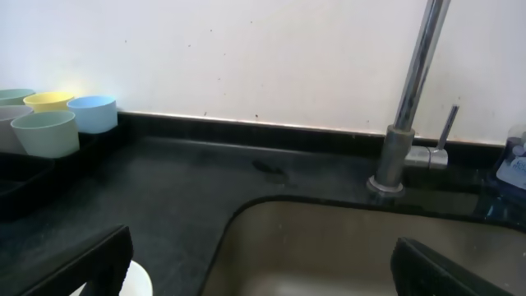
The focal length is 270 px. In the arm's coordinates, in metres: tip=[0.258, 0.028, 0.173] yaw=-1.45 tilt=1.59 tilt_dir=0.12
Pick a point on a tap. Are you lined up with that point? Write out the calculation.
Tap: at (411, 98)
Where the gripper would land if lowered straight down: below the picture
Gap right in the picture: about 0.191 m
Gap up in the picture: about 0.275 m
Picture right, in the arm's axes = (cos(yaw), sin(yaw)) = (cos(-1.45), sin(-1.45)) = (0.121, -0.993)
Picture up, in the arm's axes = (-sin(yaw), cos(yaw)) = (0.993, 0.121)
Move = gap right * picture right + gap up * picture up = 0.191 * (0.121, -0.993) + 0.275 * (0.993, 0.121) = (0.296, -0.156) m
Goal = tip + move = (0.258, 0.028) + (0.296, -0.156) = (0.554, -0.128) m
Length of the move = sqrt(0.296^2 + (-0.156)^2) = 0.335 m
Lined up (within 0.02 m)? 0.335 >= 0.02, so no
